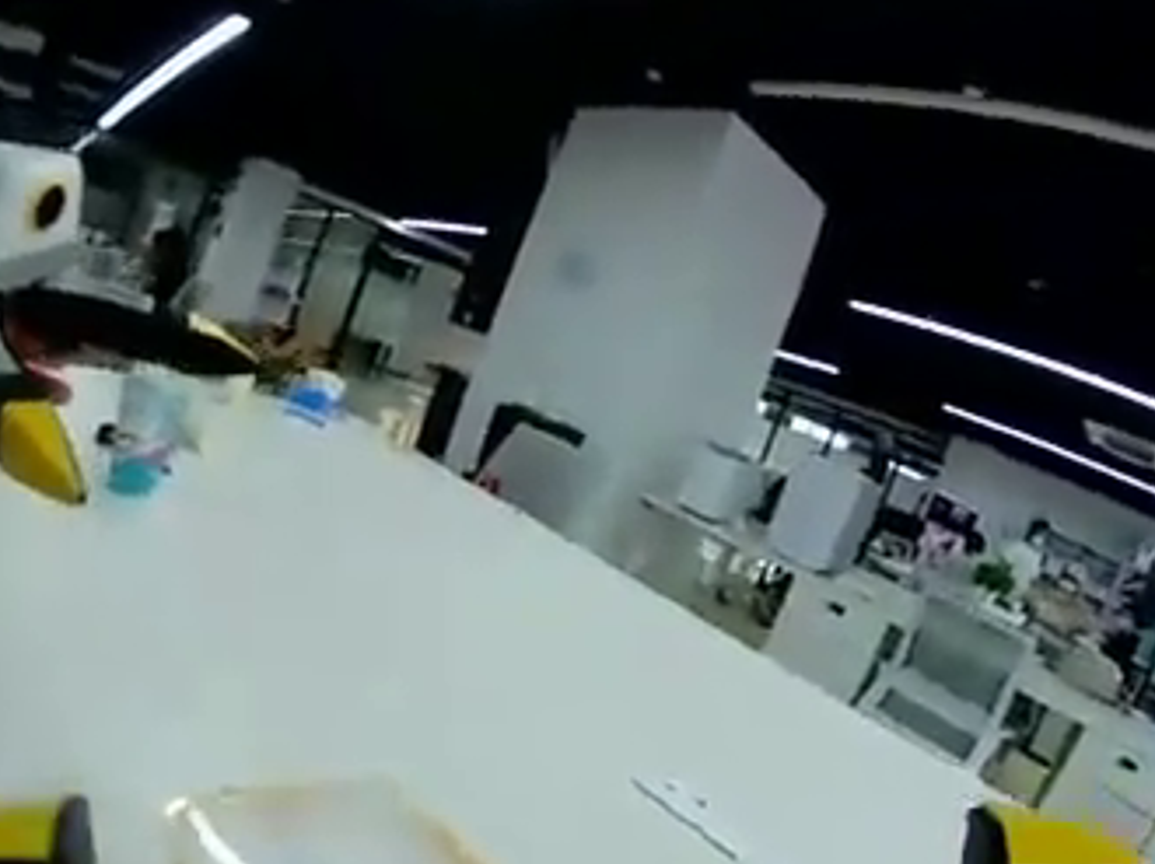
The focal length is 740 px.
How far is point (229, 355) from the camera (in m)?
0.370
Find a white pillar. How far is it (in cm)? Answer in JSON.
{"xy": [670, 239], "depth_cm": 321.2}
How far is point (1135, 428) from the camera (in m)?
4.727
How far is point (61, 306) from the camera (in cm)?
31.6
